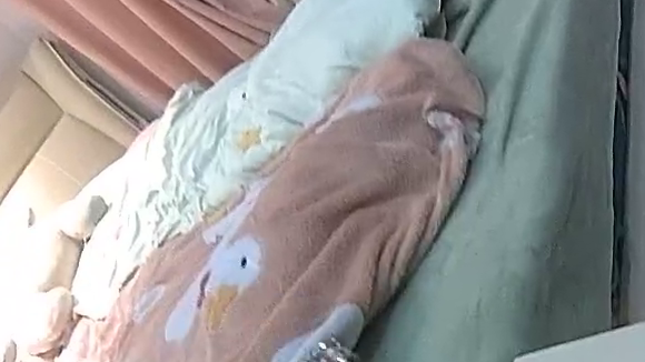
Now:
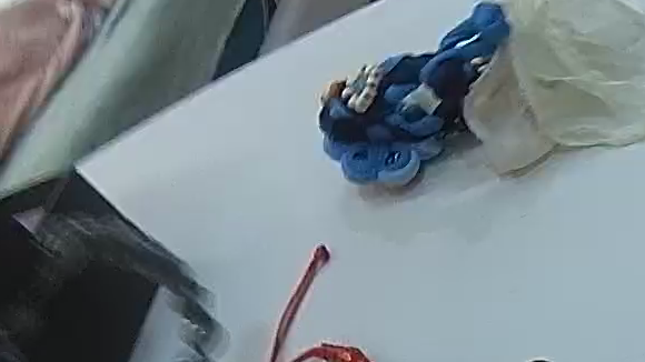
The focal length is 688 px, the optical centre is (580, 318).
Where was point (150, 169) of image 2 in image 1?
out of view
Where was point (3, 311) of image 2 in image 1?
moved
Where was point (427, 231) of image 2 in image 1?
out of view
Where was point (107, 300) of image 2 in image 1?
out of view
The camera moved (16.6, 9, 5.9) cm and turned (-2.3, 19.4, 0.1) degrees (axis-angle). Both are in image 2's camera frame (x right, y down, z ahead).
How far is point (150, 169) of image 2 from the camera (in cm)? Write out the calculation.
In image 1: out of view, so can't triangulate
Depth by eye ≈ 27.9 cm
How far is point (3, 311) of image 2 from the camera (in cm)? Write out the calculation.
In image 1: it moved, so can't triangulate
Depth by eye ≈ 10.1 cm
